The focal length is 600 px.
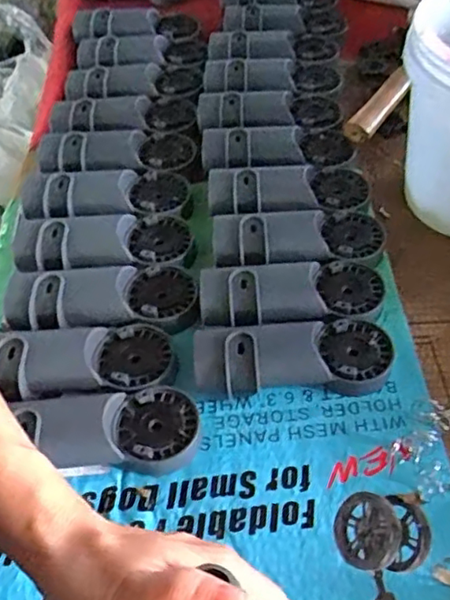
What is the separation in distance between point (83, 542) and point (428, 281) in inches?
16.82

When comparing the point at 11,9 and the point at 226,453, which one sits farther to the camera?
the point at 11,9

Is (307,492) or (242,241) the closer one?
(307,492)

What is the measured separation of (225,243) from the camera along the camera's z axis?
570mm

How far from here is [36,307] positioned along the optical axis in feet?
1.751

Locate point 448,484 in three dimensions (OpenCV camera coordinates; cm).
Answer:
(16.7, 13.8, 42.2)

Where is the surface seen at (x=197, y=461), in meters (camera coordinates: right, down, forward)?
(-0.021, 0.125, 0.460)

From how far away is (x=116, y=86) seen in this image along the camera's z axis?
2.491ft

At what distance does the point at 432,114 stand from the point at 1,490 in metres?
0.432

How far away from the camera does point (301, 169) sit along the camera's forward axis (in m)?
0.617

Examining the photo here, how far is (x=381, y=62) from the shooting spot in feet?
2.656

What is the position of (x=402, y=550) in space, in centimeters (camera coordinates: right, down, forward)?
(12.5, 17.7, 40.0)

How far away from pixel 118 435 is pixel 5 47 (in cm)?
115.6

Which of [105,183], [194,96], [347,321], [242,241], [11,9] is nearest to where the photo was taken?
[347,321]

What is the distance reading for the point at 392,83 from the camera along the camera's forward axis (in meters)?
0.742

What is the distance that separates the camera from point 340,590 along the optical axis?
15.27 inches

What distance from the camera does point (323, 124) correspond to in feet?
2.264

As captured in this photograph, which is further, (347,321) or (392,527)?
(347,321)

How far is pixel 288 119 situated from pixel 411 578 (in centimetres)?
49.9

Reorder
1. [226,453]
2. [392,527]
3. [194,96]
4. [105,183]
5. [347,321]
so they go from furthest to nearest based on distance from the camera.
[194,96], [105,183], [347,321], [226,453], [392,527]

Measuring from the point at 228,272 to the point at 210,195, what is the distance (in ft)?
0.398

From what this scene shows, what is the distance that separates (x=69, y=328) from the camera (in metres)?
0.520

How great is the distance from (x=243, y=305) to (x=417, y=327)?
158 millimetres
